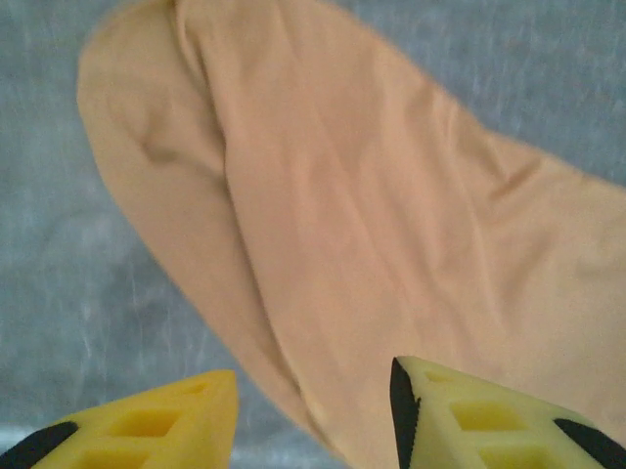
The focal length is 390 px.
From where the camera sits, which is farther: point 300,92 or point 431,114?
point 431,114

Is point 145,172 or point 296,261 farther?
point 296,261

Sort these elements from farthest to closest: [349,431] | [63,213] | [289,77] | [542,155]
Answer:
[542,155], [349,431], [289,77], [63,213]

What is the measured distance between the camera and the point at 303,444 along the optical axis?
262mm

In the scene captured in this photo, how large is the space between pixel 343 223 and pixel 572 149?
9.49 inches

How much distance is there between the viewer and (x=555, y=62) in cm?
33.4

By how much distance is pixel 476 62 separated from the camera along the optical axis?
0.303m

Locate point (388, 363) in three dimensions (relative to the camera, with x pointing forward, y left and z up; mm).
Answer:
(284, -60, -95)

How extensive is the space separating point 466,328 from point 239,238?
19.8 centimetres

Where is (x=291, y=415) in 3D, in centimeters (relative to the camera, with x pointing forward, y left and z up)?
(25.8, 1.1, -12.2)

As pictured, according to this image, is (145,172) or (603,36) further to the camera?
(603,36)

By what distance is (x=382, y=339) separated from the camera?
11.09 inches

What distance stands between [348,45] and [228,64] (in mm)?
86

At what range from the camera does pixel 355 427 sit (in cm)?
27.6

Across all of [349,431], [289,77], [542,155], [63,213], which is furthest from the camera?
[542,155]

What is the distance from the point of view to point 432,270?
0.969 ft

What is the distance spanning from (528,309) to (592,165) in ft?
0.495

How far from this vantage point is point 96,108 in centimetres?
21.0

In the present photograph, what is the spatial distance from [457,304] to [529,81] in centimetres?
20.0

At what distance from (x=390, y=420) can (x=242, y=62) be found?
0.892 ft

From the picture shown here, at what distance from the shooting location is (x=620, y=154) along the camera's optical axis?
0.371 m

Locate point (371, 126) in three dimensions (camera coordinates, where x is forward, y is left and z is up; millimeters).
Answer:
(271, -44, 77)

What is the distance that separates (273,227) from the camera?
249mm
